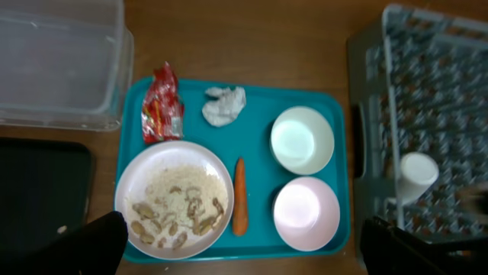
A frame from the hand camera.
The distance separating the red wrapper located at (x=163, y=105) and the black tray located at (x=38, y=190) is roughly 22.7 cm.
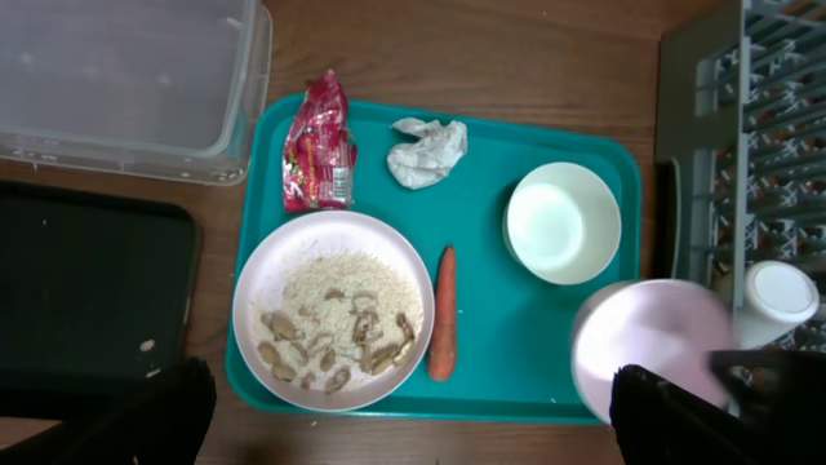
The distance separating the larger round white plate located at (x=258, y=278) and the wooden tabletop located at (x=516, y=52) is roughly 36.6 cm.
